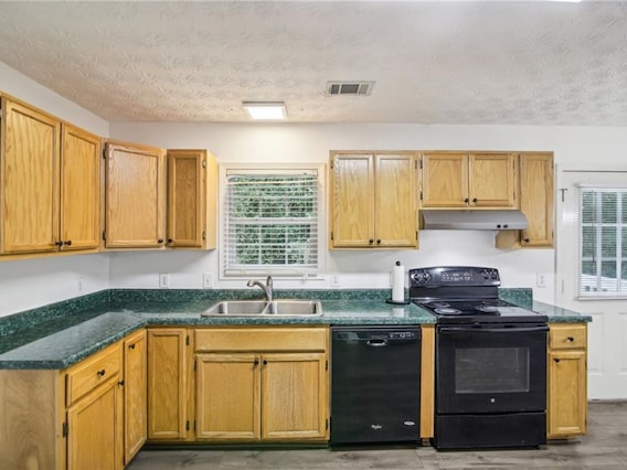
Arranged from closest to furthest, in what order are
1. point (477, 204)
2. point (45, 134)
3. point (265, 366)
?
point (45, 134), point (265, 366), point (477, 204)

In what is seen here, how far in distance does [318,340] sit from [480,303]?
151cm

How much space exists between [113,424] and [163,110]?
2.30 metres

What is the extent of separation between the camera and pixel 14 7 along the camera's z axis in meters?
1.64

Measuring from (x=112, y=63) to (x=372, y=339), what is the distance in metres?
2.43

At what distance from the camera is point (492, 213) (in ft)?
9.93

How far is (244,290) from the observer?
10.7 feet

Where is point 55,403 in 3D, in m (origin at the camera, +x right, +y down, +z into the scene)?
(-1.22, 0.80, 1.71)

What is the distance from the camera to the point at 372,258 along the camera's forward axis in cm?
332

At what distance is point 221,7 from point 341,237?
6.07 ft

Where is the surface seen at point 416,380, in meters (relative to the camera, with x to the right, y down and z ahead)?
(0.74, 1.04, 2.61)

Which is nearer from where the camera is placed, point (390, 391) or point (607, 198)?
point (390, 391)

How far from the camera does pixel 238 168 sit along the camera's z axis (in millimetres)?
3298

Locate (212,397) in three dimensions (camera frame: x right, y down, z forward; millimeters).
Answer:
(-718, 1156, 2575)

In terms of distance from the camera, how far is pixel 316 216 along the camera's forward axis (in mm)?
3325

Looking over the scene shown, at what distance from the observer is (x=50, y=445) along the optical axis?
1705mm

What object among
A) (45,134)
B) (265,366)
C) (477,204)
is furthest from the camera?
(477,204)

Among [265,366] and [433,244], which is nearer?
[265,366]

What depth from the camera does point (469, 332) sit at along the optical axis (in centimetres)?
262

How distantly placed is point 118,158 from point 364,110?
6.36ft

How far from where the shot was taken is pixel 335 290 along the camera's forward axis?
3.27 meters

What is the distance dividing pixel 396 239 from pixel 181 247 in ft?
5.80
